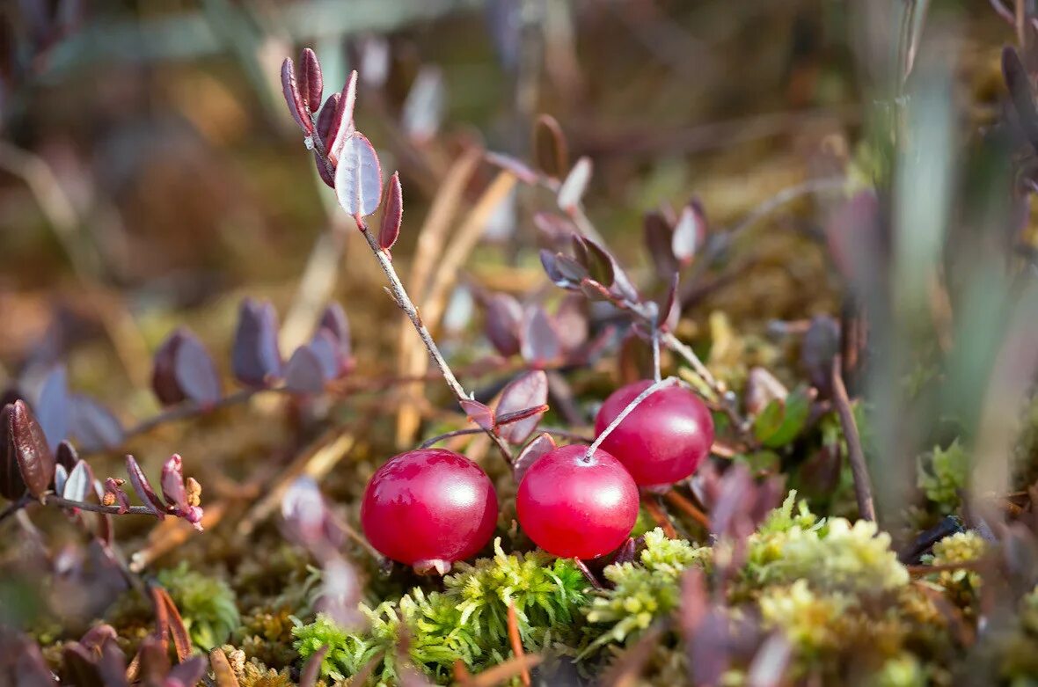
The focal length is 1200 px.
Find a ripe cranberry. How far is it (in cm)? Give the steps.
Location: (428, 508)
Endpoints: (361, 513), (496, 504)
Apparent size = √((496 - 361)² + (513 - 504)²) = 135 px
Physical size ≈ 1.1 cm
Distance = focal length · physical size / apparent size = 1200 · 1.1 / 135 = 9.8 cm
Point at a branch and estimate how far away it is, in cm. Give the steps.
Location: (852, 445)
Endpoints: (834, 358), (873, 520)
Apparent size = √((873 - 834)² + (520 - 358)²) = 167 px
Physical size ≈ 1.5 cm
Distance = focal length · physical size / apparent size = 1200 · 1.5 / 167 = 10.8 cm
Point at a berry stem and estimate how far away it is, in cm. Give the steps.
Location: (421, 328)
Endpoints: (355, 215), (508, 463)
Apparent size = √((508 - 355)² + (463 - 215)²) = 291 px
Physical size ≈ 2.4 cm
Distance = focal length · physical size / apparent size = 1200 · 2.4 / 291 = 9.9 cm
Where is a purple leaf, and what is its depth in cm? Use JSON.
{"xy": [30, 449], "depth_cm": 10.6}
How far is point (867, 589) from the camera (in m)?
0.092
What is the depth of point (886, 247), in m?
0.107
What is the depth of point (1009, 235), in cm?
11.4
